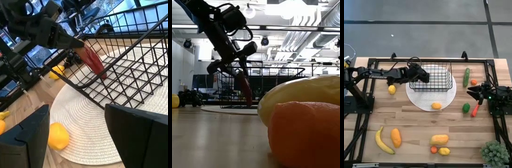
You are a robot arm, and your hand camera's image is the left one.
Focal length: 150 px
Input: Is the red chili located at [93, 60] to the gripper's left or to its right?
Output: right
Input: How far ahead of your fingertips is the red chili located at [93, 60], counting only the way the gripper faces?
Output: approx. 29.9 centimetres
